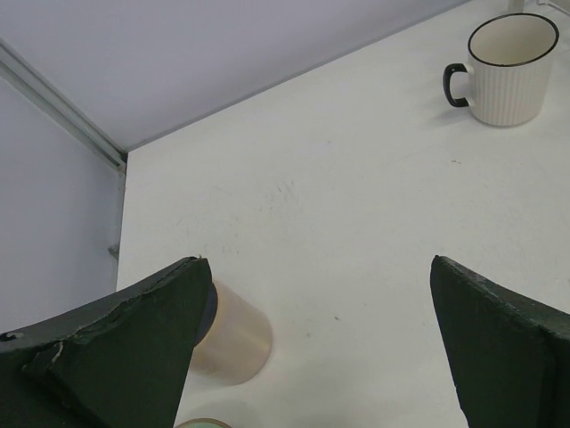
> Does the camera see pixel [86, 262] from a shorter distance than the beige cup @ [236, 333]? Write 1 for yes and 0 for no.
0
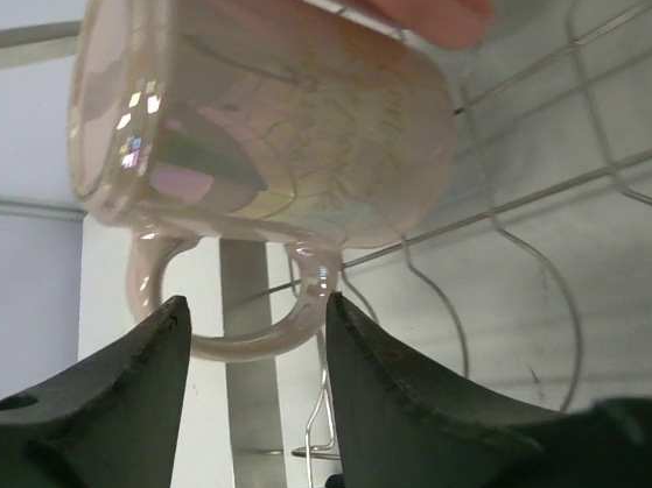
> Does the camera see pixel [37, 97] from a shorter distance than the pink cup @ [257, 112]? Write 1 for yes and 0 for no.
0
